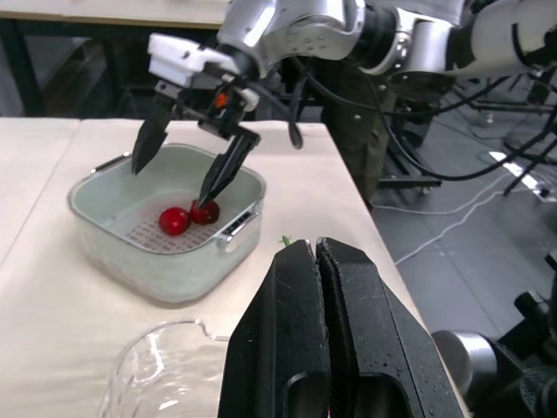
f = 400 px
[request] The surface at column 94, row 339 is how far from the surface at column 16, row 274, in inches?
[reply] Around 4.6 in.
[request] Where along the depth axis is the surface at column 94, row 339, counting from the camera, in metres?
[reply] 0.320 m or so.
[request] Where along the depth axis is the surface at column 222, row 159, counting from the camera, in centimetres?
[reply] The depth is 35.7 cm.
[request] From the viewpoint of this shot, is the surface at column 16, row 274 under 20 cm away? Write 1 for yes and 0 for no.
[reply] 0
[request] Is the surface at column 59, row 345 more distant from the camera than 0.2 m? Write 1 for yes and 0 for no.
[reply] 1
